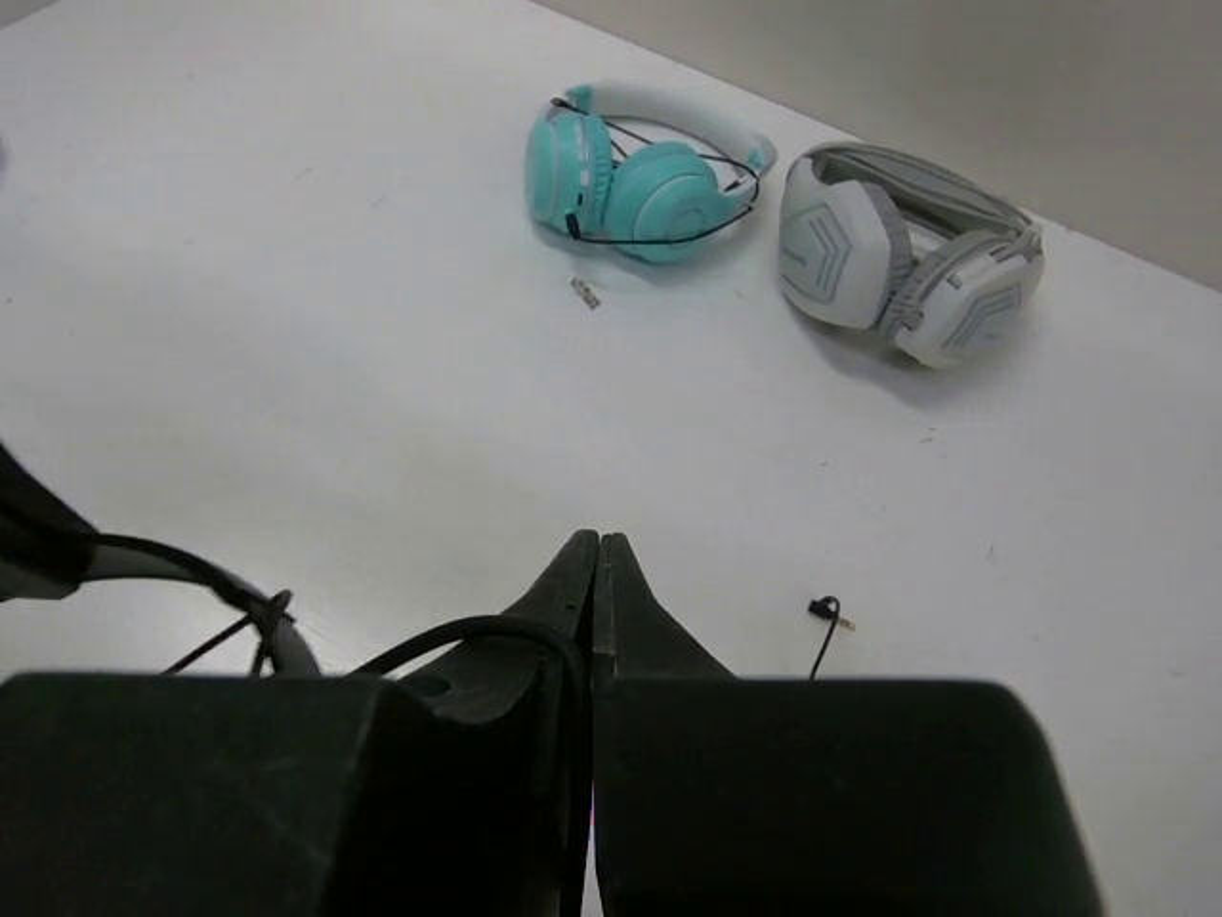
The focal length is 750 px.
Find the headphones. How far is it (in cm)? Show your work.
Pixel: (655, 201)
Edge pixels: (529, 137), (750, 204)
Size in pixels = sqrt((750 - 529)**2 + (204 - 137)**2) = 231 px
Actual size ~ 16.9 cm
Distance from the camera = focal length * actual size / size in pixels = 750 * 16.9 / 231 = 54.9 cm
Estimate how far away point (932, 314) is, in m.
0.46
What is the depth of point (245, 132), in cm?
57.8
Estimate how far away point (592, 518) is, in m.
0.44
